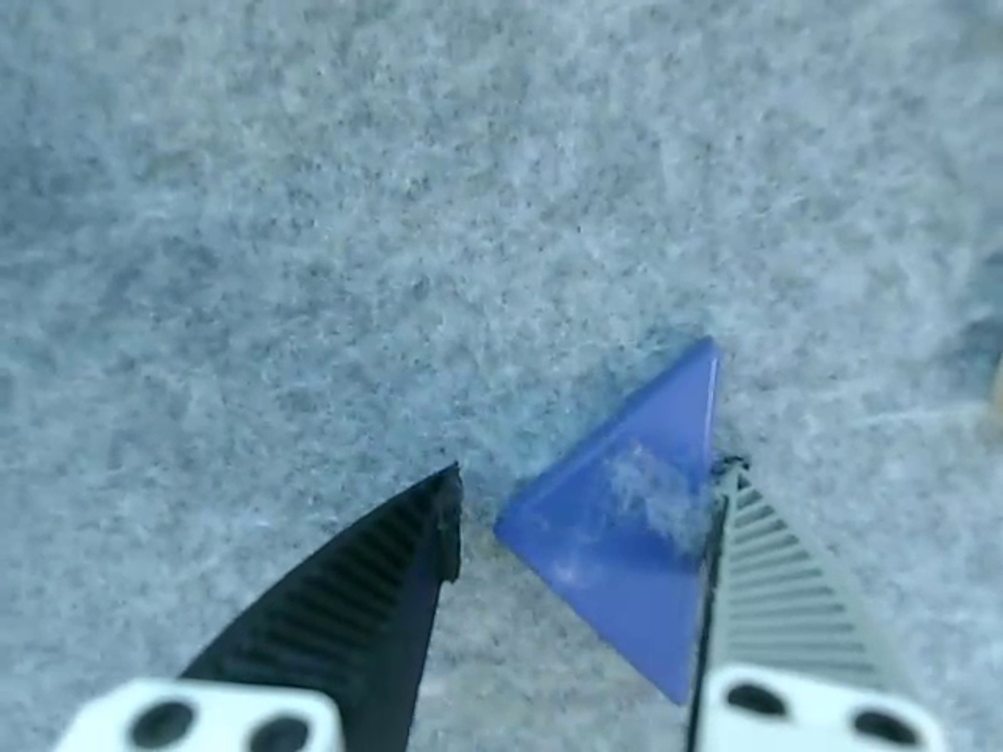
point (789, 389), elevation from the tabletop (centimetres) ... 0
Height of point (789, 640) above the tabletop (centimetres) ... 4
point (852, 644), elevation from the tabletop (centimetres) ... 4
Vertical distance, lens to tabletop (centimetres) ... 11
